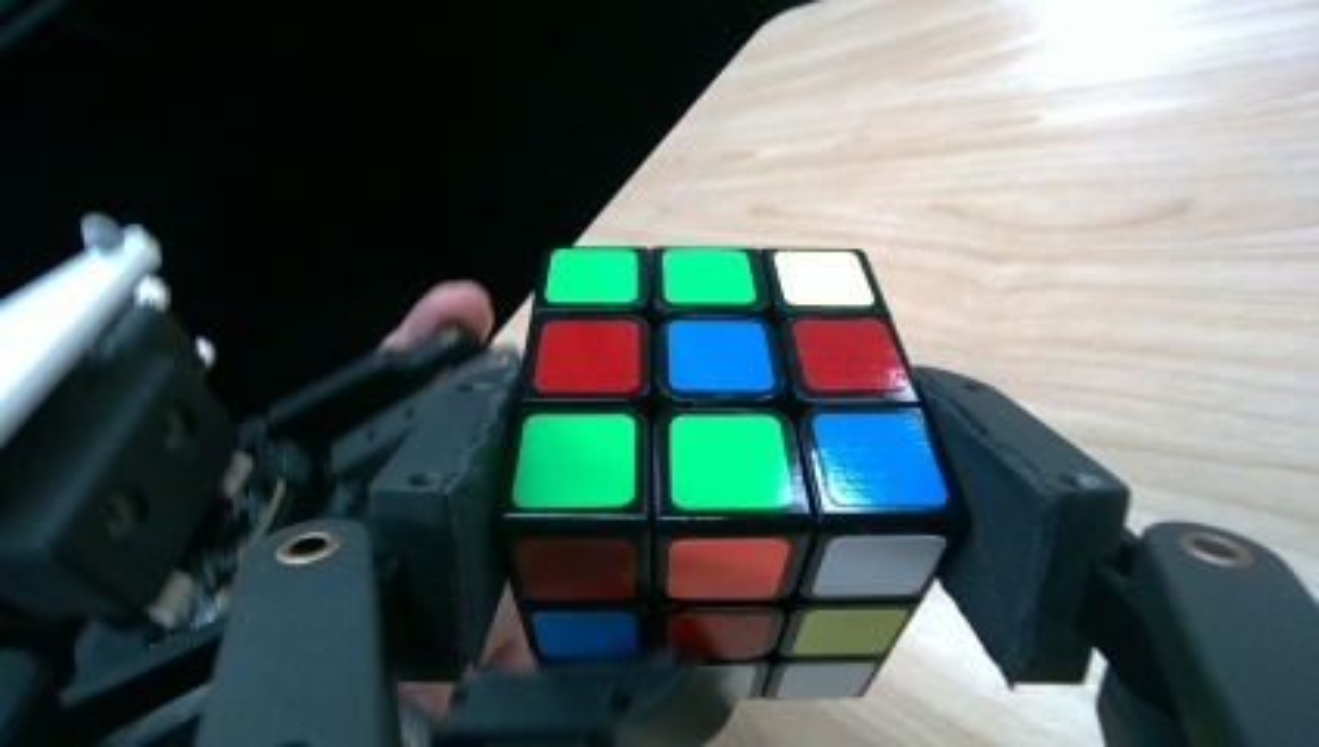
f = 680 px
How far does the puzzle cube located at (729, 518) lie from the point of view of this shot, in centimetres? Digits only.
7.6
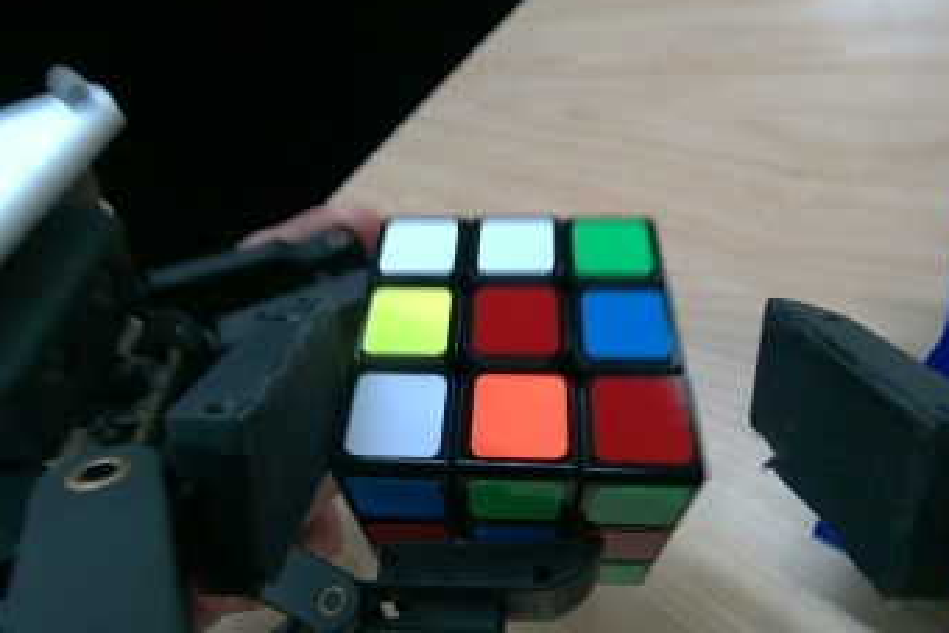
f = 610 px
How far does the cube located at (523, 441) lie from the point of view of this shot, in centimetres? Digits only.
10.2
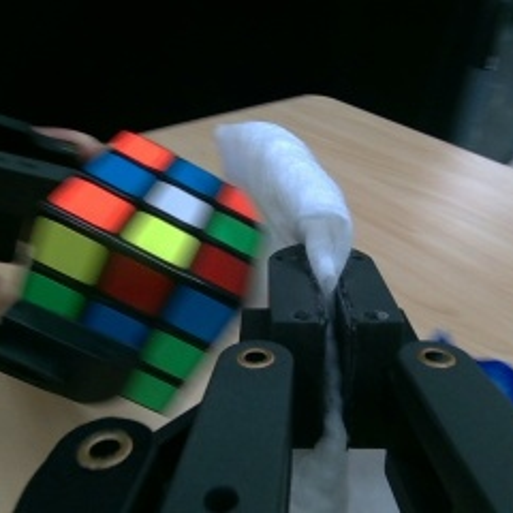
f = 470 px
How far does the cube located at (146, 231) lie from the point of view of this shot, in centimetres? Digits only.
12.2
